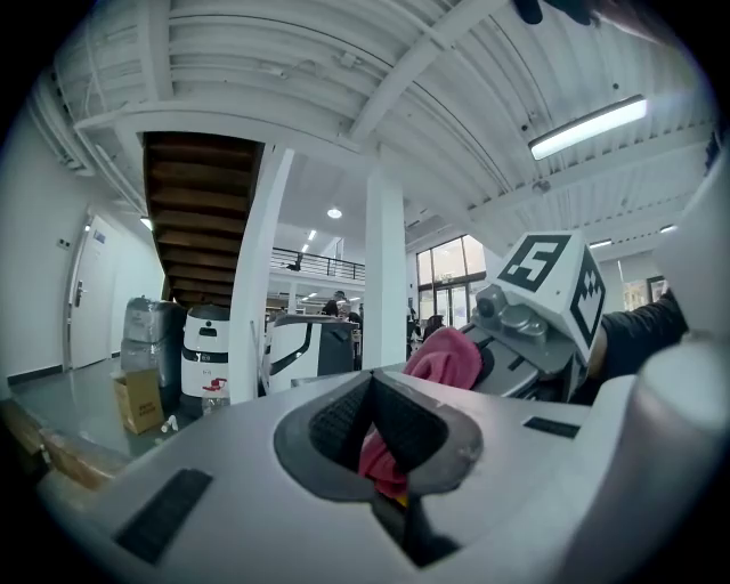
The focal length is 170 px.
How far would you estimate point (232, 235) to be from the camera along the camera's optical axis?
66.42 inches

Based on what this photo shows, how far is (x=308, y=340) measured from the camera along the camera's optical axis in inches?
50.21

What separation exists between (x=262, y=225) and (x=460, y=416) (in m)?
1.267

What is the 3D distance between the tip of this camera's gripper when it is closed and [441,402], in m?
0.049

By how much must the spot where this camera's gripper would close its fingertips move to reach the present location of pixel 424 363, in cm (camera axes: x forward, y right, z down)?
(0.8, 3.3, 0.2)

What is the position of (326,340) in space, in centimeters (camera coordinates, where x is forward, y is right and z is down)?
(133.9, -34.3, 42.0)

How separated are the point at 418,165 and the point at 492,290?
2.013 meters

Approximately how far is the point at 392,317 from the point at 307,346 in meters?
0.700

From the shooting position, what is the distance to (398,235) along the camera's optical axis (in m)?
1.271

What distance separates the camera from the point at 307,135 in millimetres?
1017

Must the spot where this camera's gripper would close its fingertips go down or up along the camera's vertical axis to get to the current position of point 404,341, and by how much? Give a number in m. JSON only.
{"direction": "down", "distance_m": 0.316}

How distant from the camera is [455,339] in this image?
0.125 meters

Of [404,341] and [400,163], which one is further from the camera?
[400,163]

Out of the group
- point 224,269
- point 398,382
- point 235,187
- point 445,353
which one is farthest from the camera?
point 224,269

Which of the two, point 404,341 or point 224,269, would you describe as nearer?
point 404,341

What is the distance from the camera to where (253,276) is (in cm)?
93.9

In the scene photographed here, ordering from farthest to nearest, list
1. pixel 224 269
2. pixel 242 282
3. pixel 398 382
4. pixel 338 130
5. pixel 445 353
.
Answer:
1. pixel 224 269
2. pixel 338 130
3. pixel 242 282
4. pixel 445 353
5. pixel 398 382

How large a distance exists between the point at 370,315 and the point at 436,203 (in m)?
1.564

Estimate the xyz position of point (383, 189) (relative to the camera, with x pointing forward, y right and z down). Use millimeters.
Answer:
(1271, 116, -791)

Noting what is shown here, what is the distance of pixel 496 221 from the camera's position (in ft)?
7.933

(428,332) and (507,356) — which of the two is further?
(428,332)

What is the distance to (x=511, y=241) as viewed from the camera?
9.833ft

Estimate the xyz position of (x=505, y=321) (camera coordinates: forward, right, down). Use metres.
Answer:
(0.114, 0.107, 0.026)

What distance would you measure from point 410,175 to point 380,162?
1.249 ft

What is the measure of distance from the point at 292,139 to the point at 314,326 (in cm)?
150.5

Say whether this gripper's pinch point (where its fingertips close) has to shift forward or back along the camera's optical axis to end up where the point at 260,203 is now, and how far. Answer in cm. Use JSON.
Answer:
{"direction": "forward", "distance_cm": 87.4}

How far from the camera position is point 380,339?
1.081 metres
